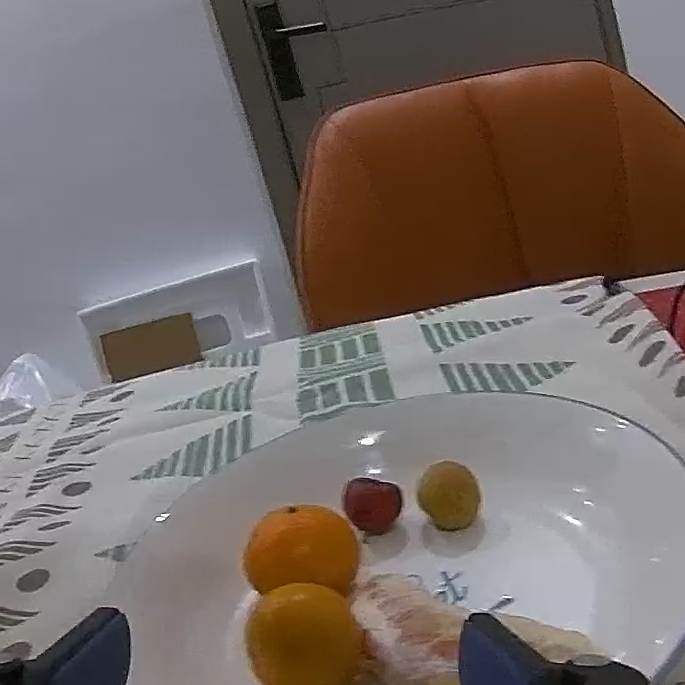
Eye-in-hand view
(1) How wide should I open the fingers to get around the yellow fruit at (447, 495)?
Solution: 27 millimetres
(2) Where along the depth axis is the white plate, counting from the camera?
Solution: 256 millimetres
(3) If you measured straight from the yellow fruit at (447, 495) to the red fruit at (372, 505) with a ruler, what would you get?
Solution: 31 millimetres
